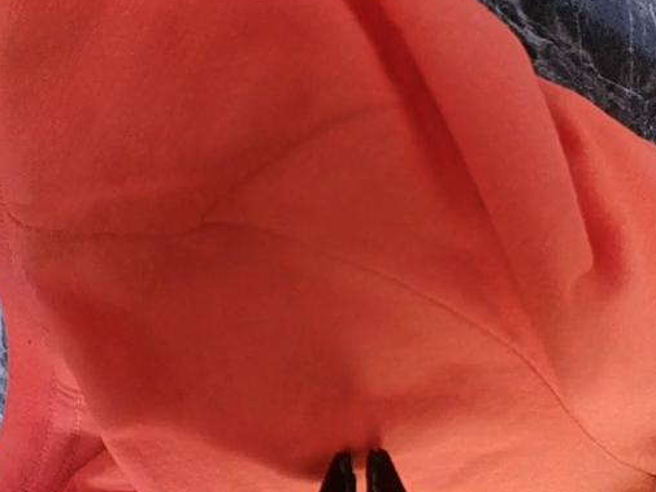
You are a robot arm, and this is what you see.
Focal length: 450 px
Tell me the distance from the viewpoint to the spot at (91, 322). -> 7.9 centimeters
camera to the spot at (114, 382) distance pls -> 8.4 centimeters
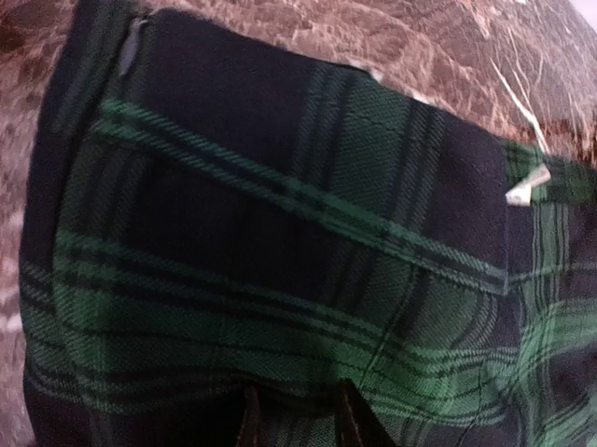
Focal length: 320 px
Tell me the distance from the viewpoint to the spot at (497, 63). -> 13.5 centimeters
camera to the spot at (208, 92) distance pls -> 8.9 centimeters
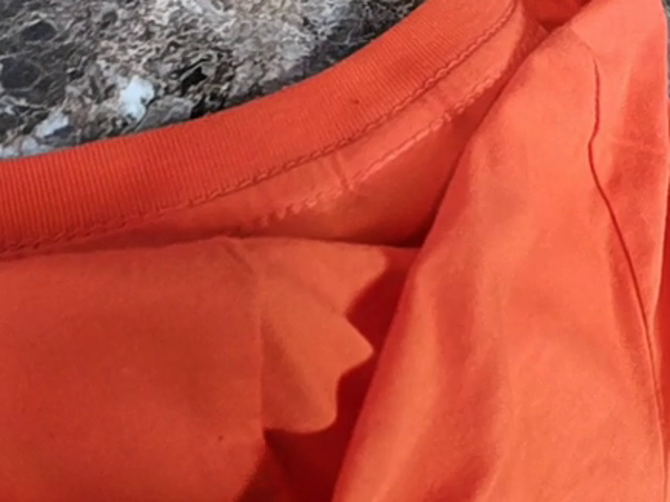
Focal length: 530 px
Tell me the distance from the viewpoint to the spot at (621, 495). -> 12.7 centimeters
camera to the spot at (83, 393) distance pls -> 7.5 centimeters
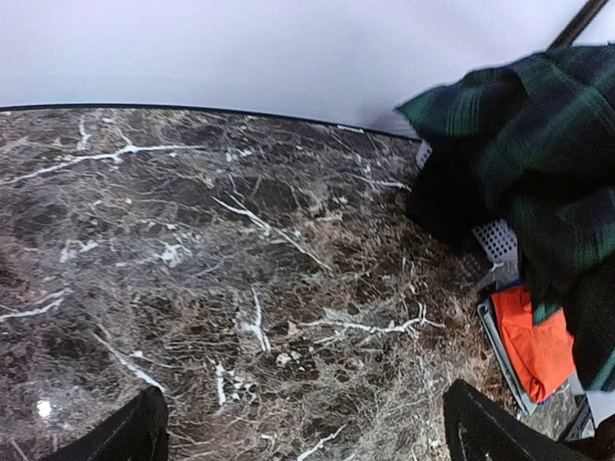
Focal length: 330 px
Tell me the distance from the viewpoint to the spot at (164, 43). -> 38.2 centimeters
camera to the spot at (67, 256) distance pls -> 27.9 centimeters
